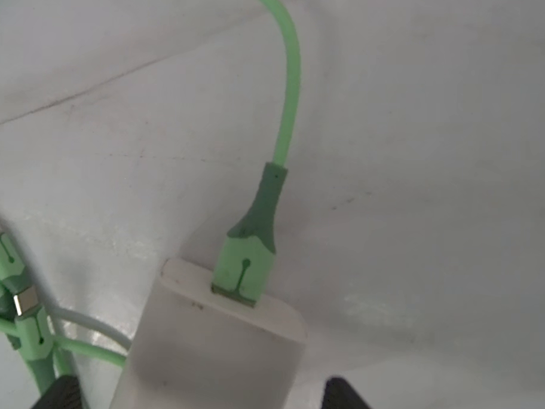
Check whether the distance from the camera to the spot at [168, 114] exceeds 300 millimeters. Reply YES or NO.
NO
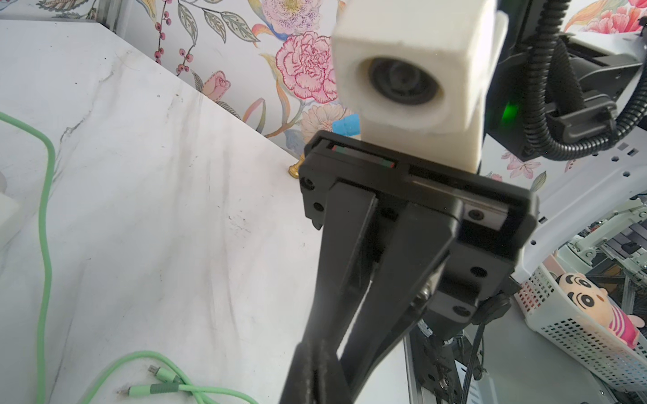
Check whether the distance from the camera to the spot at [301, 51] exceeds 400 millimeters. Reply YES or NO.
YES
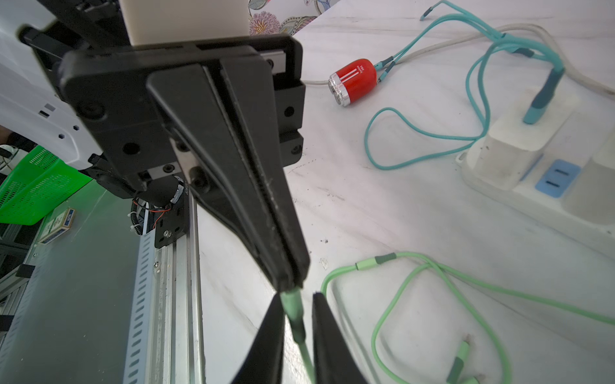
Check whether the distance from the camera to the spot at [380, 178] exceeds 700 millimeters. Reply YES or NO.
NO
